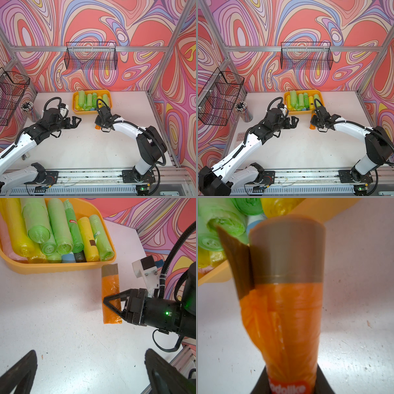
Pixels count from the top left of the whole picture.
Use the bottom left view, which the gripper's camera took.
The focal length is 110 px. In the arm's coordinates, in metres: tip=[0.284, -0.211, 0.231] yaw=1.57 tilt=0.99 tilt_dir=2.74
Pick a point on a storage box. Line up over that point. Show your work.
Storage box: at (51, 268)
Where the gripper would land: (44, 349)
Gap right in the image ≈ -0.021 m, after correcting for the viewing angle (in raw pixels, the point is right of the landing spot)
Gap up in the image ≈ 0.175 m
Image right, in the arm's axes = (cos(yaw), sin(yaw)) = (cos(1.57), sin(1.57)) = (0.001, 1.000)
Image up, in the arm's axes = (-sin(yaw), cos(yaw)) = (-1.000, 0.001)
Move = gap right * image right + gap up * image up = -0.021 * (0.001, 1.000) + 0.175 * (-1.000, 0.001) = (-0.175, -0.021) m
New position = tip + move = (0.284, -0.211) + (-0.175, -0.021) = (0.109, -0.232) m
Distance to move = sqrt((-0.175)^2 + (-0.021)^2) = 0.176 m
Lined up to begin with (within 0.02 m)? 0.176 >= 0.02, so no
